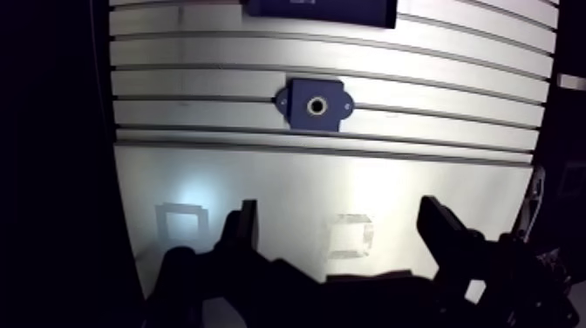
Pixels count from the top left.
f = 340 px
Operator: which is deeper the housing located at x=296, y=94 or the surface at x=401, y=218
Robot: the surface at x=401, y=218
Operator: Does the gap between the lens and the table located at x=261, y=179 exceed 20 centimetres?
Robot: yep
Operator: Report the point-to-point distance between the table located at x=261, y=179 and the housing located at x=296, y=94. Roughly is fine. Don't use digits.
Robot: fifteen centimetres
Operator: depth from camera for the surface at x=194, y=160
Roughly is fine. Don't use digits.
Robot: fifty-three centimetres
Operator: If I'm looking through this camera, how far away is the surface at x=285, y=88? Roughly is fine. Don't use digits.
Robot: fifty centimetres
Operator: Straight-line distance, the surface at x=357, y=65 to the surface at x=194, y=160? Roughly is fine. Don't use digits.
Robot: thirty centimetres
